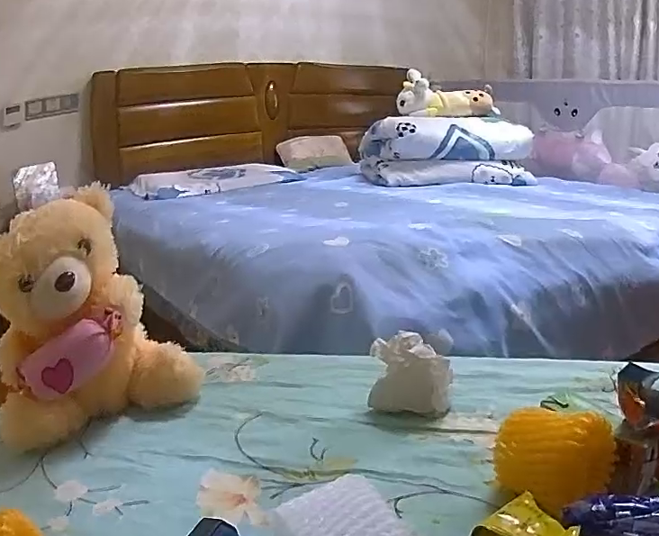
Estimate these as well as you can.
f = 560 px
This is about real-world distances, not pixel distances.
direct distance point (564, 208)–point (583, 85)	1.16 meters
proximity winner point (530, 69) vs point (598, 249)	Point (598, 249)
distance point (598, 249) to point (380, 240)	0.37 meters
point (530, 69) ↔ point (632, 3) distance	0.77 meters
